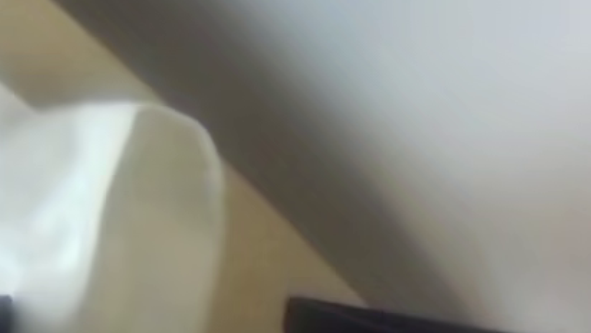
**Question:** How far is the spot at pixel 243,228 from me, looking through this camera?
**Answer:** 18.1 centimetres.

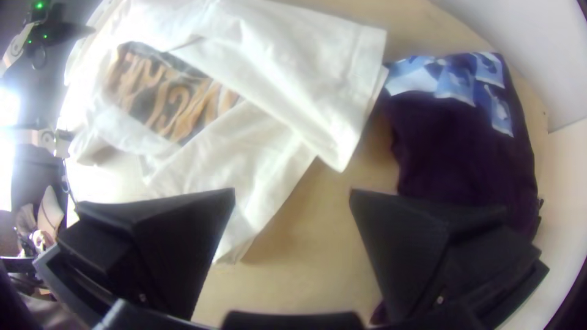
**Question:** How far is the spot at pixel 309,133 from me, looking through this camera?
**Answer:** 20.3 centimetres.

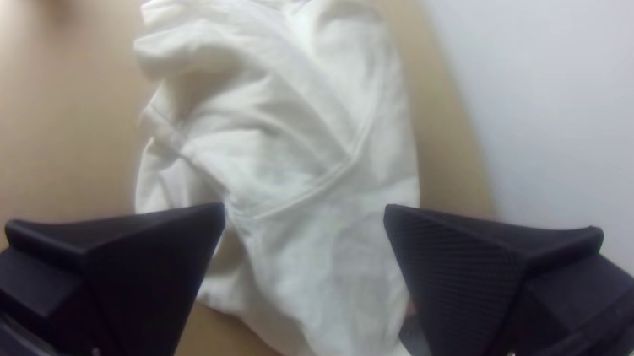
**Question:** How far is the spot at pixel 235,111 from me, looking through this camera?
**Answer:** 16.8 centimetres.

